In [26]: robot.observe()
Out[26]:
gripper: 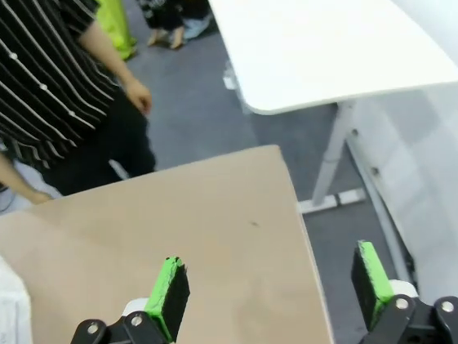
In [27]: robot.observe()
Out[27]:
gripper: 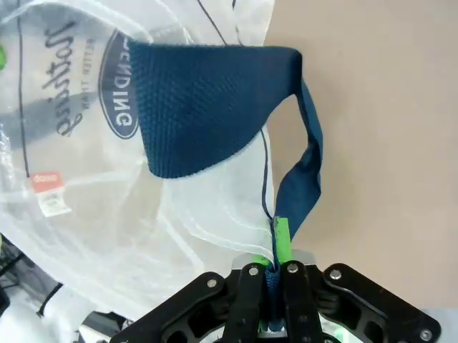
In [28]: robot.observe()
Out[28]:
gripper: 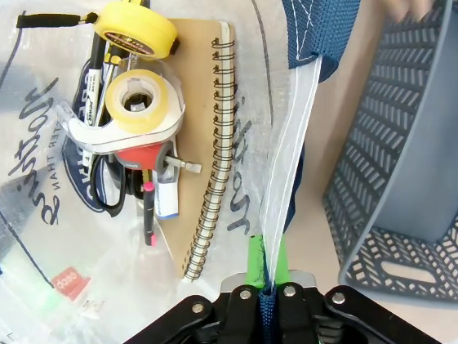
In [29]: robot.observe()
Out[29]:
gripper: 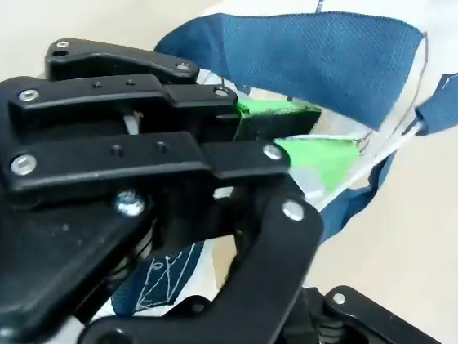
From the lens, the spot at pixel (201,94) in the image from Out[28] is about 15.0 centimeters away.
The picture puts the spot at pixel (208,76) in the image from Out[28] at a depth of 14.1 centimeters.
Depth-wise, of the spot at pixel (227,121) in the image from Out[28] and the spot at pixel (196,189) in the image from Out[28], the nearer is the spot at pixel (227,121) in the image from Out[28].
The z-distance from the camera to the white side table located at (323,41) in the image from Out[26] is 72.9 centimeters.
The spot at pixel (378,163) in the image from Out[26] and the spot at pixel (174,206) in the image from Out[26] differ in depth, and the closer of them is the spot at pixel (174,206) in the image from Out[26].
